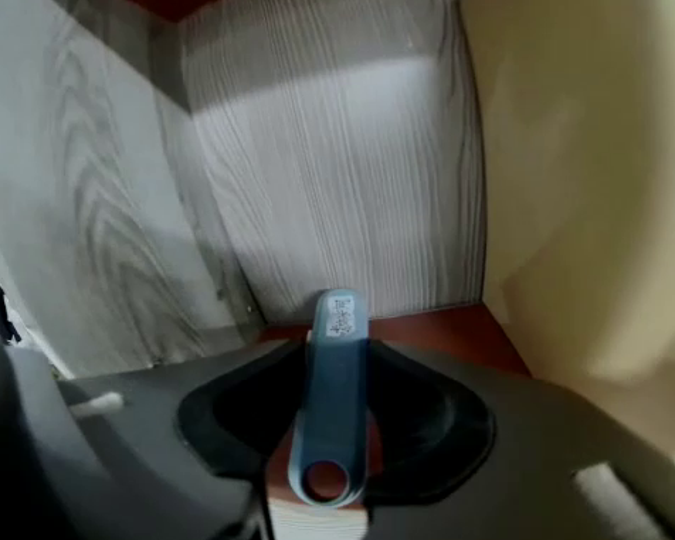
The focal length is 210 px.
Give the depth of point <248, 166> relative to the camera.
I'd estimate 123 mm.
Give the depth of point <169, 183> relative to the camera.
I'd estimate 94 mm.
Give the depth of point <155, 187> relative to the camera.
I'd estimate 85 mm.
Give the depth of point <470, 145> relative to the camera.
I'd estimate 104 mm.
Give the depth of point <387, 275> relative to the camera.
I'd estimate 155 mm.
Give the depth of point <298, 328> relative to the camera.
I'd estimate 183 mm.
